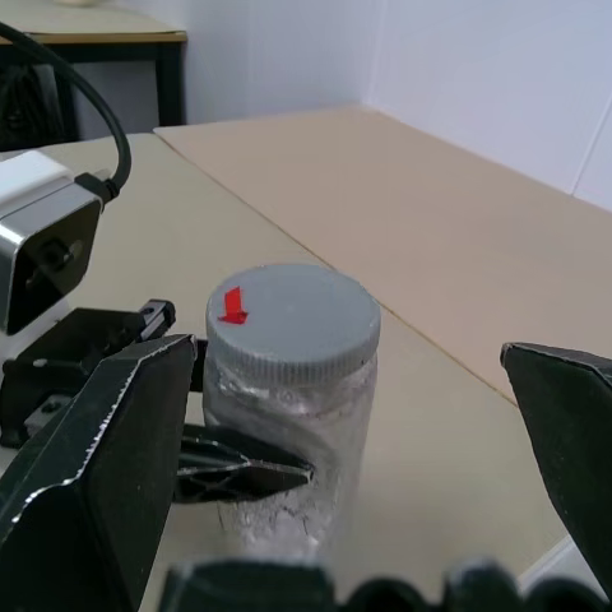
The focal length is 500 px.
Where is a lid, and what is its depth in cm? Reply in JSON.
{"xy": [286, 324], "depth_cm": 13.9}
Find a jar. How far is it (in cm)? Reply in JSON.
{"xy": [291, 364], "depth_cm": 12.9}
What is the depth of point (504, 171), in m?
0.686
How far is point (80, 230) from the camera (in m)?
0.162
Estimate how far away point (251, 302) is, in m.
0.146
